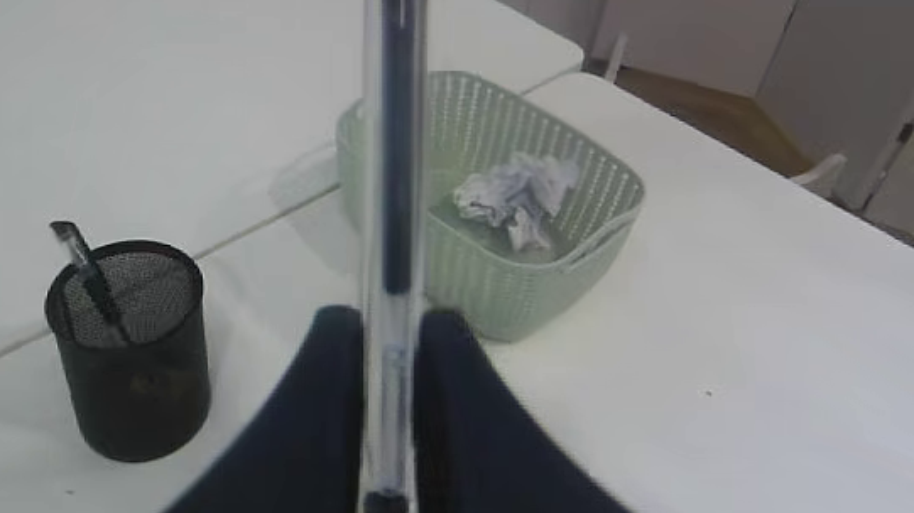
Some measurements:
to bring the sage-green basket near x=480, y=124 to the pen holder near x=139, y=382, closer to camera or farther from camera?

Closer.

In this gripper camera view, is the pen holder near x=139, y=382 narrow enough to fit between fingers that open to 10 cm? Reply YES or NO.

YES.

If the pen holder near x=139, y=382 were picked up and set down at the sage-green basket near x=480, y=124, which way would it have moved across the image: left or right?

Right.

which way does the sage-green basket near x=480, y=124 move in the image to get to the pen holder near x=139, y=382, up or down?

Down.

